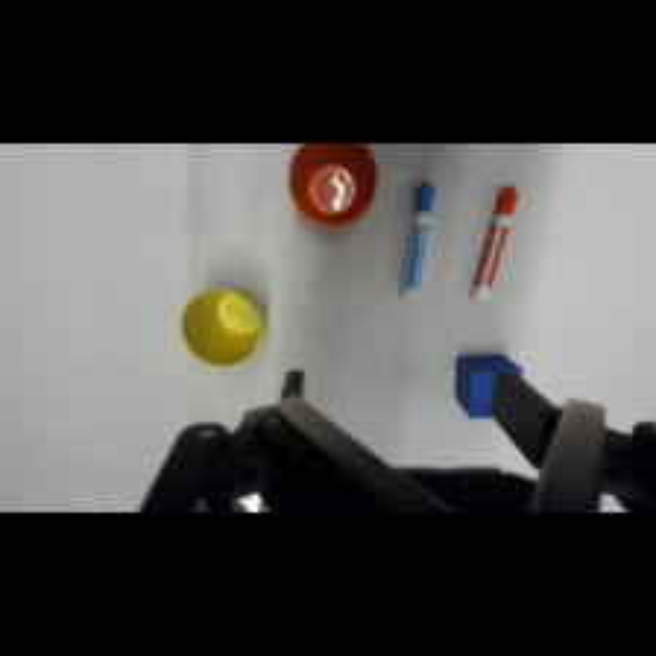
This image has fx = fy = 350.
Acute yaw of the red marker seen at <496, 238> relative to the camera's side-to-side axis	80°
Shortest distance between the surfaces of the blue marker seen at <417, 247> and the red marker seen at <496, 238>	5.8 centimetres
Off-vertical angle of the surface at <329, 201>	88°
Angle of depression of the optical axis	76°
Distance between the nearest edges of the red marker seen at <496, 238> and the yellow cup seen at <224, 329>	22.9 centimetres
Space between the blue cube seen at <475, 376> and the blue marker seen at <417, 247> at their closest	8.9 centimetres
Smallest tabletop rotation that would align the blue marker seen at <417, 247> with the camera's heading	1°
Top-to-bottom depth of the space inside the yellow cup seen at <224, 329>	7.2 centimetres
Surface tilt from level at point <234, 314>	1°
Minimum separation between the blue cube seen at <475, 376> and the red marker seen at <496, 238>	6.7 centimetres
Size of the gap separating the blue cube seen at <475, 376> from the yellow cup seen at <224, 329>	22.2 centimetres
